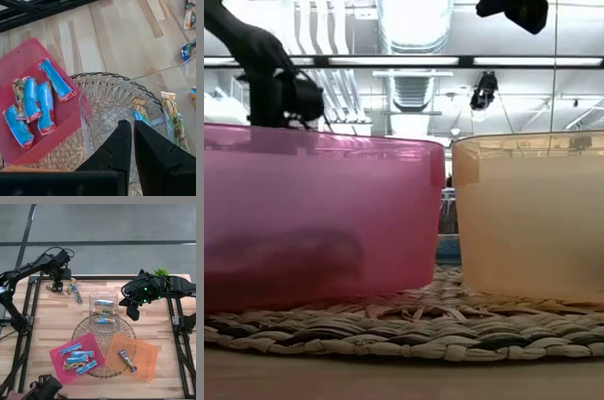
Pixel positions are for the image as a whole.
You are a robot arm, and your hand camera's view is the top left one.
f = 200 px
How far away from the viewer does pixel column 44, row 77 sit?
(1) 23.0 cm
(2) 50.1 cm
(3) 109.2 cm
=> (2)
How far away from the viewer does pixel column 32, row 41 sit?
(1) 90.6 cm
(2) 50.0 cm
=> (2)
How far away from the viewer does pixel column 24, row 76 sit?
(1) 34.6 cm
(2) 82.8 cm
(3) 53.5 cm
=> (3)
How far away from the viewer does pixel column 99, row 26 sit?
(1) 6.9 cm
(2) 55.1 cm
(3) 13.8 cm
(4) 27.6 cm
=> (2)
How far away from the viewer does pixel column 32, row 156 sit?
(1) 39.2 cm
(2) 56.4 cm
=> (1)
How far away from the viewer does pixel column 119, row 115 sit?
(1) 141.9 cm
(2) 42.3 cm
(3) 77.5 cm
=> (2)
